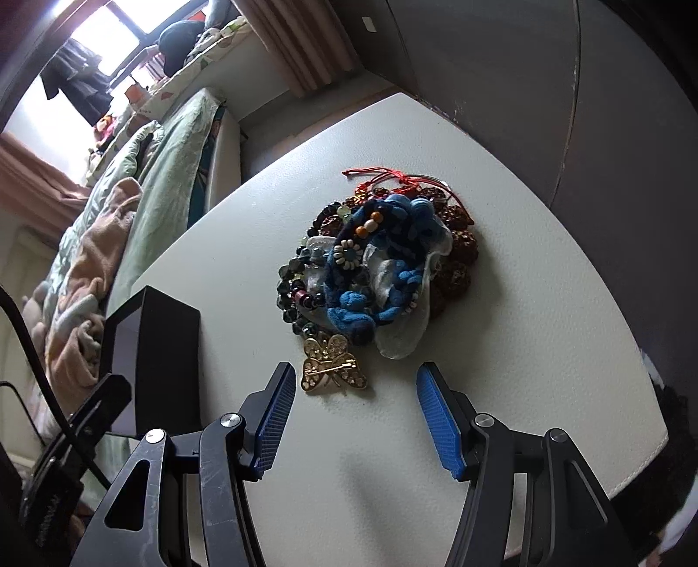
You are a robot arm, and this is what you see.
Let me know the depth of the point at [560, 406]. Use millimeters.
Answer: approximately 89 millimeters
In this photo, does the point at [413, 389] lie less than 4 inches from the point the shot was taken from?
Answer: nope
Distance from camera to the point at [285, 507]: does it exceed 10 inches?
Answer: nope
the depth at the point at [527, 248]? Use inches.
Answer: approximately 4.8 inches
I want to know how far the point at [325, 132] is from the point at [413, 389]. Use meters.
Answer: approximately 0.245 meters
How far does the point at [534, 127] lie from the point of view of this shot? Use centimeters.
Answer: approximately 40.2 centimeters
